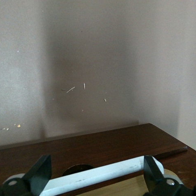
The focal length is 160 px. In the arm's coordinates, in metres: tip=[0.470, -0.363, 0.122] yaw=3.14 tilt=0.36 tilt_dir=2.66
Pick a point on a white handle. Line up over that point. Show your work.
White handle: at (97, 178)
Where the gripper would land: (78, 118)
Offset right in the picture ≈ -0.003 m
Offset up in the picture ≈ -0.016 m
Picture right, in the arm's axes = (cos(yaw), sin(yaw)) = (cos(3.14), sin(3.14)) = (-1.000, 0.002)
Picture up, in the arm's axes = (-sin(yaw), cos(yaw)) = (-0.002, -1.000)
Move = offset right · picture right + offset up · picture up = -0.003 · (-1.000, 0.002) + (-0.016) · (-0.002, -1.000) = (0.003, 0.016) m
Target = tip + move = (0.470, -0.363) + (0.003, 0.016) = (0.473, -0.347) m
Distance to move = √(0.003² + 0.016²) = 0.016 m
Lined up before the move (within 0.02 m)? 0.016 < 0.02, so yes
